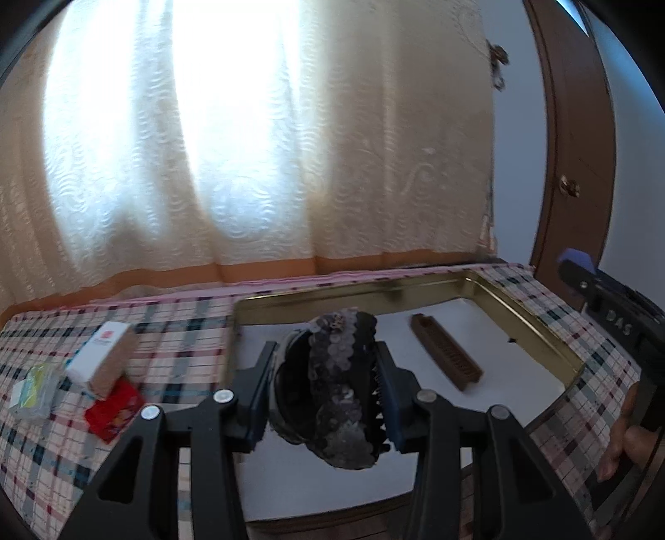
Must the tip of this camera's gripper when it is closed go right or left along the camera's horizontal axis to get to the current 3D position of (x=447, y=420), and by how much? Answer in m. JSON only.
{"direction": "right", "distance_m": 0.038}

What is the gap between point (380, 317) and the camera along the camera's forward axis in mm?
281

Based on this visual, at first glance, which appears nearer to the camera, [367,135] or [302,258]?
[367,135]

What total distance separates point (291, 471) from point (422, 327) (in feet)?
0.59

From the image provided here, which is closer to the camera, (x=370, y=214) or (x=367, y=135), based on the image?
(x=367, y=135)

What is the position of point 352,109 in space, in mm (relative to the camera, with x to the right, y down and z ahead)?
(34, -223, 267)

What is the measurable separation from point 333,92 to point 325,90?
11mm

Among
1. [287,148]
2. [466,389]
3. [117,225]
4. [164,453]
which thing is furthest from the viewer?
[117,225]

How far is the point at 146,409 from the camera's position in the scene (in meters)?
0.06

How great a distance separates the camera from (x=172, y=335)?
0.859ft

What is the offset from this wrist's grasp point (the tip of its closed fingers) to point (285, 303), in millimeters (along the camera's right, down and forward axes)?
(-40, -15, 123)

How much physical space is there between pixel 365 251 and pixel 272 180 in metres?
0.17

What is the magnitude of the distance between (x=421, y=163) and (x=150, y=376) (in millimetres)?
429

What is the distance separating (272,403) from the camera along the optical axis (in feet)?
0.29

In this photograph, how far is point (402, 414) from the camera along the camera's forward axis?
0.07 m

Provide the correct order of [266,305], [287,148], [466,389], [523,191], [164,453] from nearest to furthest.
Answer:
[164,453] < [466,389] < [266,305] < [287,148] < [523,191]

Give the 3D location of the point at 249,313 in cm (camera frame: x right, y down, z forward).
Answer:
(-7.5, 2.9, 24.3)

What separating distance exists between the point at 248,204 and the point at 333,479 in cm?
30.7

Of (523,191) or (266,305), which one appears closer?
(266,305)

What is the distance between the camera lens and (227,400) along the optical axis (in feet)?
0.24

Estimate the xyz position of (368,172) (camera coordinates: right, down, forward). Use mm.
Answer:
(59, -151, 316)

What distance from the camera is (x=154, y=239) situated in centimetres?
30.2

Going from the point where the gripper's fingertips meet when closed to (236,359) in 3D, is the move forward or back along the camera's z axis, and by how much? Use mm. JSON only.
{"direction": "forward", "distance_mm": 81}

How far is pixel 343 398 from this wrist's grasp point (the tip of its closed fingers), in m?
0.04

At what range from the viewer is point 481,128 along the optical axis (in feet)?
0.97

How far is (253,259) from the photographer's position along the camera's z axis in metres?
0.35

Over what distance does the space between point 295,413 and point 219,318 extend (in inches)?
9.26
